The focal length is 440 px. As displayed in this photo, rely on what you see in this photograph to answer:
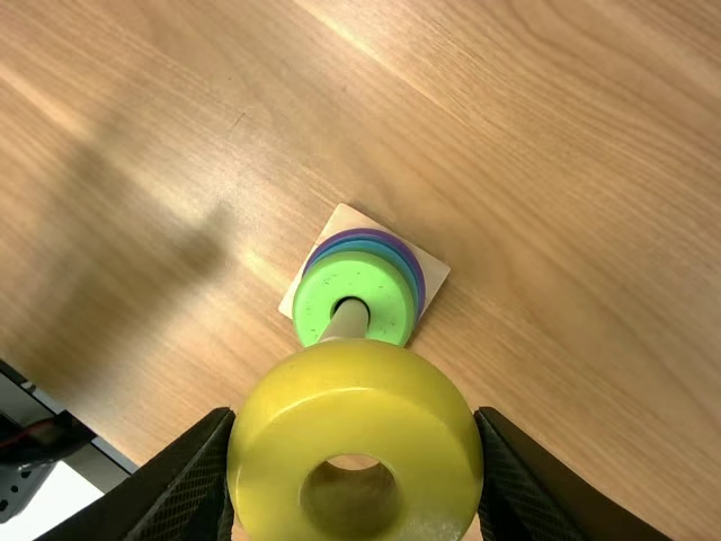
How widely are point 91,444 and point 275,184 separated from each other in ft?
0.889

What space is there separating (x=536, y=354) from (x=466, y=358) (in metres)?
0.048

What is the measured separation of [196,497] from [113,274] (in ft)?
0.946

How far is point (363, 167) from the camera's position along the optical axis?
0.982 ft

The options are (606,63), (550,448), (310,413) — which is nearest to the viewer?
(310,413)

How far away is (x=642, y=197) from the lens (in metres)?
0.288

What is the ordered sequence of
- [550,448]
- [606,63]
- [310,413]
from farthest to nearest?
[550,448]
[606,63]
[310,413]

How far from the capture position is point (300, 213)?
0.305m

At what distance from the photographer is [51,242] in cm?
31.9

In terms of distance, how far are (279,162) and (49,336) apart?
21.8 centimetres

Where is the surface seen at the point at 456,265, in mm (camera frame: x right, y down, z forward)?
(71, -5, 300)

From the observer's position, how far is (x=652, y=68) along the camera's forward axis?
28.1cm

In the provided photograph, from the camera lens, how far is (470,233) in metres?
0.298

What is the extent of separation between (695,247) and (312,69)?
28.3cm

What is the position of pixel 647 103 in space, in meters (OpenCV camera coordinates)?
(0.192, -0.111, 0.283)

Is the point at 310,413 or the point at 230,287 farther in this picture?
the point at 230,287

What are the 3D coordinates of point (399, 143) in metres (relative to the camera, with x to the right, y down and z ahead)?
(0.031, -0.087, 0.296)

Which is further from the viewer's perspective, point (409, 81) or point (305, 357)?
point (409, 81)

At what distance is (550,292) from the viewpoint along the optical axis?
0.297m

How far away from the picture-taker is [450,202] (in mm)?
297

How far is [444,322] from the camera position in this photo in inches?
11.96

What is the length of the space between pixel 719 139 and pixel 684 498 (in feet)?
0.805

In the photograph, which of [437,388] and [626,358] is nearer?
[437,388]
